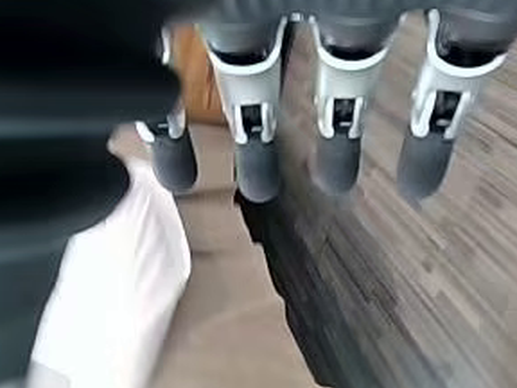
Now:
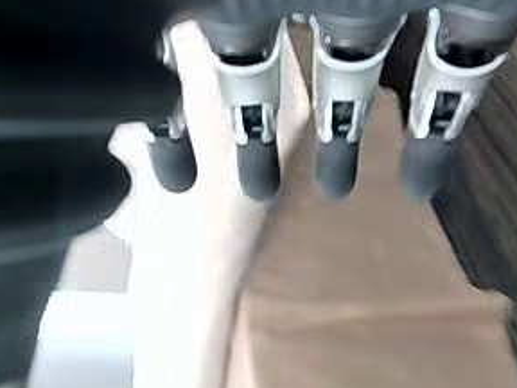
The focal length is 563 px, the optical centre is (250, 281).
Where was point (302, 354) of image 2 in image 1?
out of view
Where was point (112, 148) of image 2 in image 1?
on the gripper
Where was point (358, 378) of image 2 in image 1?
out of view
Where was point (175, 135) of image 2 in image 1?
on the gripper
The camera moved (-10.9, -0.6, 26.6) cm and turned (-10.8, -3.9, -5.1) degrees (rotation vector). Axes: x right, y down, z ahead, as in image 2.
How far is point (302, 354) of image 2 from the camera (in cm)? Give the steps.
Same point in image 1: out of view, so can't triangulate
Depth by eye: about 64.4 cm
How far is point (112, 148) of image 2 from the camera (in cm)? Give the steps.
Same point in image 1: it moves with the camera, so can't triangulate
Depth by eye: about 7.6 cm
